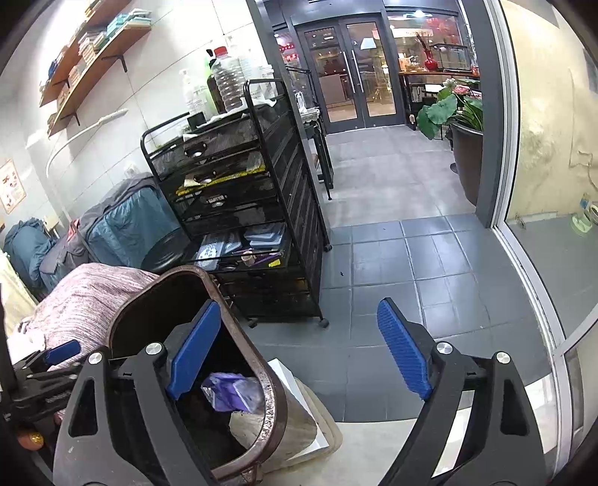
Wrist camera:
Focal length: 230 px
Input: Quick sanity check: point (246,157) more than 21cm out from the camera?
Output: yes
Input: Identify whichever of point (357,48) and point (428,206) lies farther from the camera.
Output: point (357,48)
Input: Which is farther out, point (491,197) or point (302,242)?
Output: point (491,197)
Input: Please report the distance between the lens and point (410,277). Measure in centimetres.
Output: ~98.4cm
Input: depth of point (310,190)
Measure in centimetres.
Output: ~95.2cm
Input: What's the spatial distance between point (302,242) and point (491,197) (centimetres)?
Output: ~104.4cm
